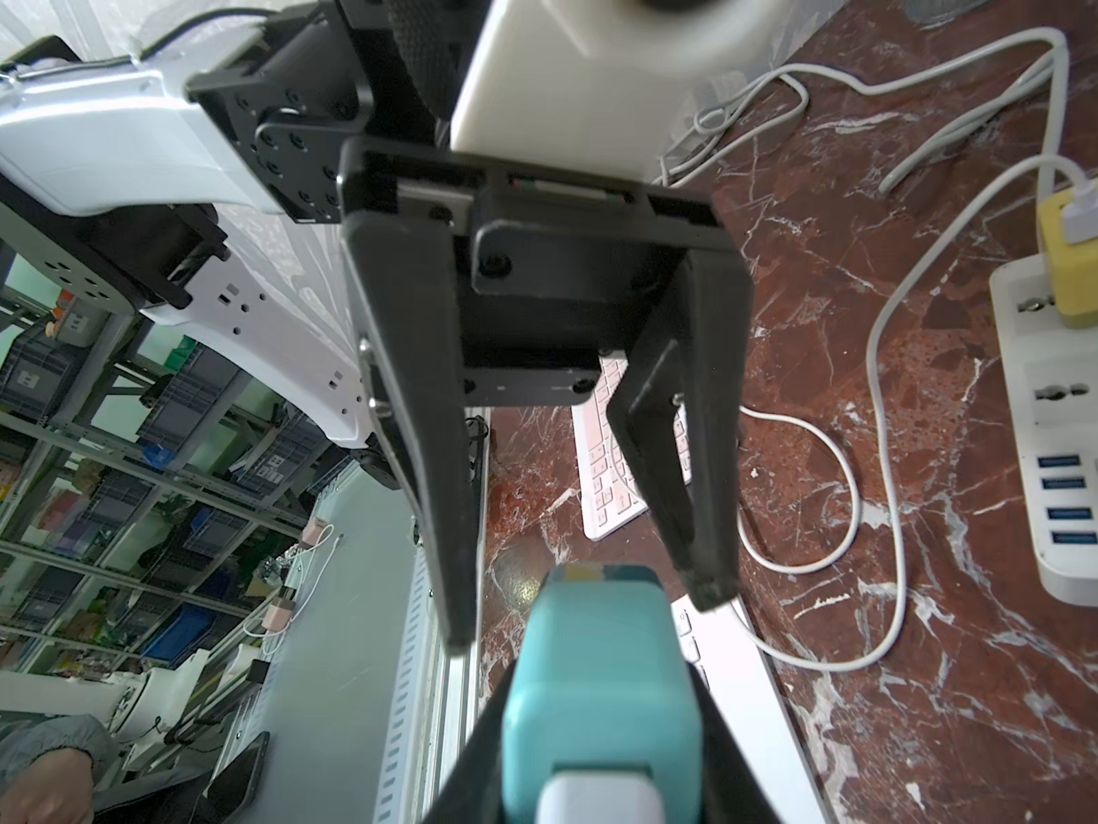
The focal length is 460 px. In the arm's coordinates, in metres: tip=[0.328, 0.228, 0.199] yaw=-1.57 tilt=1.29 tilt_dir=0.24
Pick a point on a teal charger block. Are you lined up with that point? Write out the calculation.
Teal charger block: at (600, 702)
Going straight down, the gripper lands at: (875, 786)
Gap right in the image ≈ 0.023 m (as if seen from straight overhead; perspective puts the point's pixel left of the landing spot)
Gap up in the image ≈ -0.013 m (as if seen from straight overhead; perspective puts the point's pixel above the landing spot)
Image right, in the arm's axes = (cos(yaw), sin(yaw)) = (cos(-1.57), sin(-1.57)) = (0.001, -1.000)
Image up, in the arm's axes = (-sin(yaw), cos(yaw)) = (1.000, 0.001)
Move = gap right * image right + gap up * image up = 0.023 * (0.001, -1.000) + (-0.013) * (1.000, 0.001) = (-0.013, -0.023) m
Target = tip + move = (0.328, 0.228) + (-0.013, -0.023) = (0.315, 0.205) m
Distance to move = sqrt((-0.013)^2 + (-0.023)^2) = 0.026 m
Lined up (within 0.02 m)? 0.026 >= 0.02, so no
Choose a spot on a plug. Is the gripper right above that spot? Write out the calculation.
Plug: at (1090, 227)
Going straight down, the gripper lands at: (875, 786)
Gap right in the image ≈ 0.158 m
Gap up in the image ≈ 0.147 m
Image right, in the arm's axes = (cos(yaw), sin(yaw)) = (cos(-1.57), sin(-1.57)) = (0.001, -1.000)
Image up, in the arm's axes = (-sin(yaw), cos(yaw)) = (1.000, 0.001)
Move = gap right * image right + gap up * image up = 0.158 * (0.001, -1.000) + 0.147 * (1.000, 0.001) = (0.147, -0.158) m
Target = tip + move = (0.328, 0.228) + (0.147, -0.158) = (0.475, 0.070) m
Distance to move = sqrt(0.147^2 + (-0.158)^2) = 0.216 m
Lined up (within 0.02 m)? 0.216 >= 0.02, so no
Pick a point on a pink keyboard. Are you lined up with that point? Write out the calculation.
Pink keyboard: at (609, 496)
Going straight down, the gripper lands at: (875, 786)
Gap right in the image ≈ -0.144 m
Gap up in the image ≈ 0.197 m
Image right, in the arm's axes = (cos(yaw), sin(yaw)) = (cos(-1.57), sin(-1.57)) = (0.001, -1.000)
Image up, in the arm's axes = (-sin(yaw), cos(yaw)) = (1.000, 0.001)
Move = gap right * image right + gap up * image up = -0.144 * (0.001, -1.000) + 0.197 * (1.000, 0.001) = (0.197, 0.144) m
Target = tip + move = (0.328, 0.228) + (0.197, 0.144) = (0.525, 0.372) m
Distance to move = sqrt(0.197^2 + 0.144^2) = 0.244 m
Lined up (within 0.02 m)? 0.244 >= 0.02, so no
